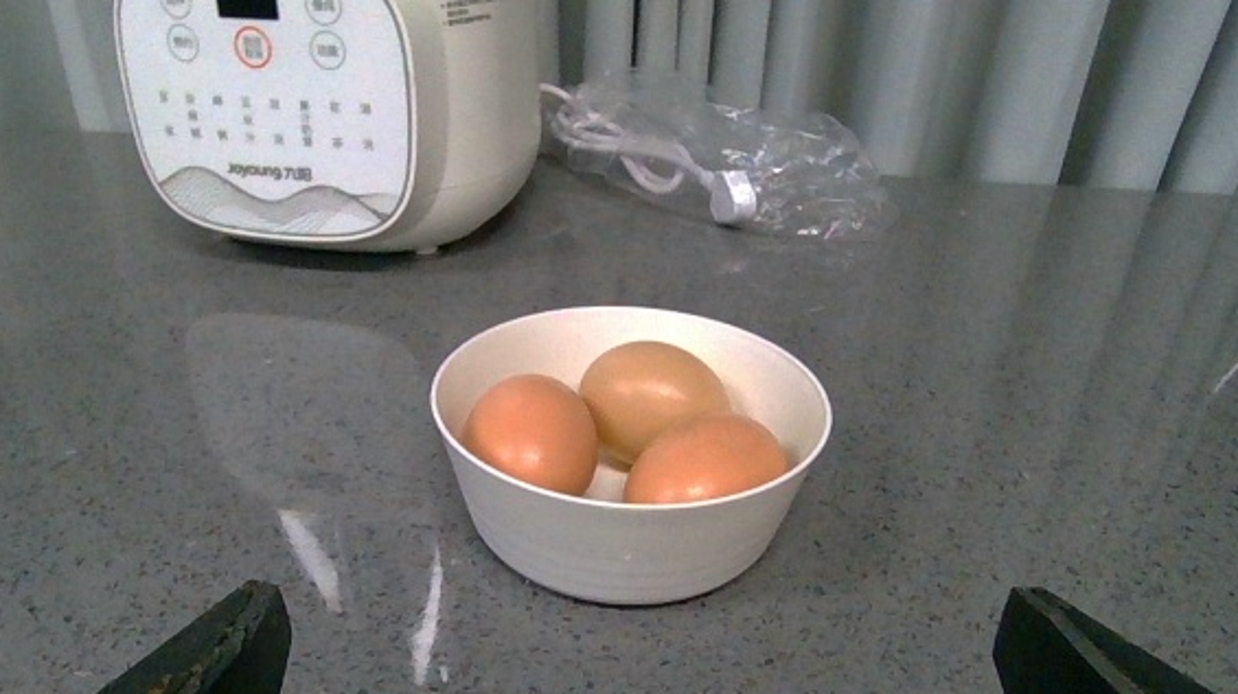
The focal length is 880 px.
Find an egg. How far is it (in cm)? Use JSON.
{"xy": [533, 430], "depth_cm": 25.8}
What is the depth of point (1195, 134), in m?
0.63
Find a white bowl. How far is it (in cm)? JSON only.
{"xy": [590, 546], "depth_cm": 22.7}
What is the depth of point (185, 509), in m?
0.29
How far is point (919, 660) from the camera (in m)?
0.23
